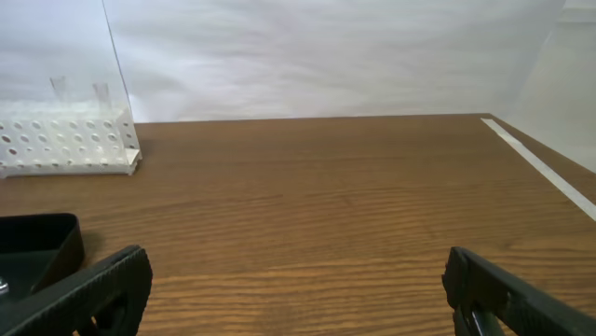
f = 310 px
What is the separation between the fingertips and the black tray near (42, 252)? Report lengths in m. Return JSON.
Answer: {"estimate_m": 0.35}
